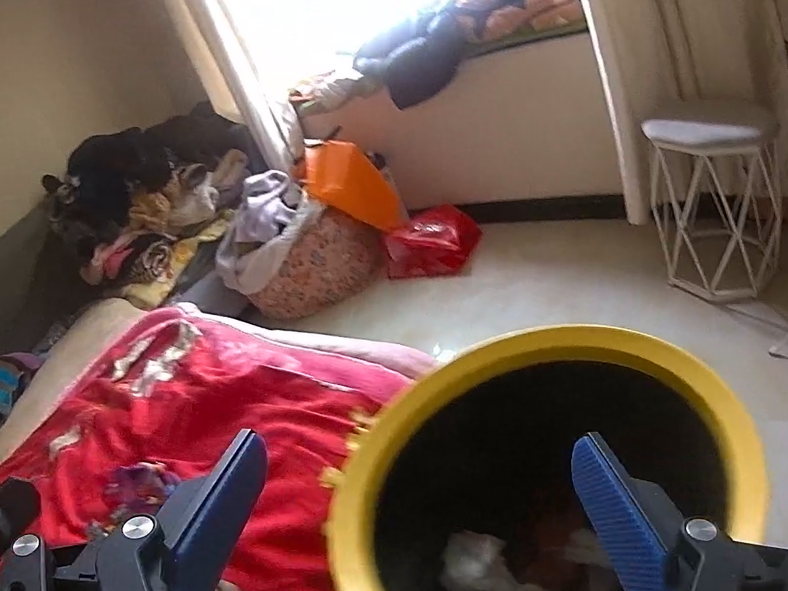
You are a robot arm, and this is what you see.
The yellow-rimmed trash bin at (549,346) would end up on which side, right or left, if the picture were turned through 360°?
Right.
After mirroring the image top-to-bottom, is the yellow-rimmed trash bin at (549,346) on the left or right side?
Right.
